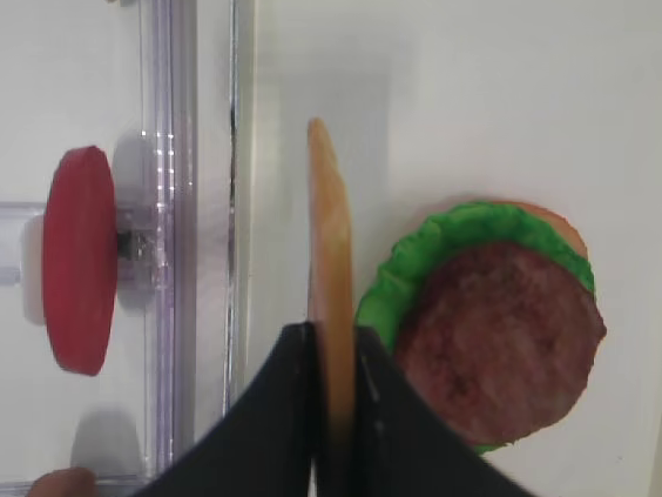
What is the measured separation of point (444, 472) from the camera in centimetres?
7.0

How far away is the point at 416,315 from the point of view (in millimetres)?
232

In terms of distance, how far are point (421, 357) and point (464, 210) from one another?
2.58 inches

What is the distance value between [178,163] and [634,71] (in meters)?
0.22

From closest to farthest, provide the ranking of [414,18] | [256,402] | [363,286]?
1. [256,402]
2. [414,18]
3. [363,286]

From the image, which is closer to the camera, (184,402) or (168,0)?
(168,0)

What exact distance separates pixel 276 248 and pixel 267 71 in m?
0.08

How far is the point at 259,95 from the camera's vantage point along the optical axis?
0.804ft

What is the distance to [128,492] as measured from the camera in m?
0.27

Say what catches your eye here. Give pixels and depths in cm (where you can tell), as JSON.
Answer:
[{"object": "cheese", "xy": [330, 279]}, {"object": "patty", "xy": [500, 341], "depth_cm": 23.5}]

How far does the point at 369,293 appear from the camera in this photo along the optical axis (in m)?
0.24

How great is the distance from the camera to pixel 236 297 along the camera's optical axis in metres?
0.26

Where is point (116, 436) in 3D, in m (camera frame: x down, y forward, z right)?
(0.084, 0.265, -0.096)

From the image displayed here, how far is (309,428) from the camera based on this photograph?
9.9cm

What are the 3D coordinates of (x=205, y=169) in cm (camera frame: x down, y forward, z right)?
(-3.4, 24.5, -5.4)

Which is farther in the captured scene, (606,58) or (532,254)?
(606,58)

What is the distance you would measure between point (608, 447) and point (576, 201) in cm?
13.8

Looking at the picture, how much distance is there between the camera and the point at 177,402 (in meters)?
0.26
